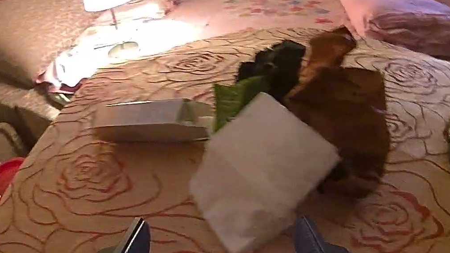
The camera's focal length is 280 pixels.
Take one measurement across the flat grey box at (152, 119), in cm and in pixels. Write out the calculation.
True size ≈ 3.5 cm
Edge pixels: (152, 100), (154, 142)
Size in pixels = √((154 - 152)² + (142 - 100)²) = 42 px
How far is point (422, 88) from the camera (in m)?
0.240
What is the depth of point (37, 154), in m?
0.248
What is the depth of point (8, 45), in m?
0.720
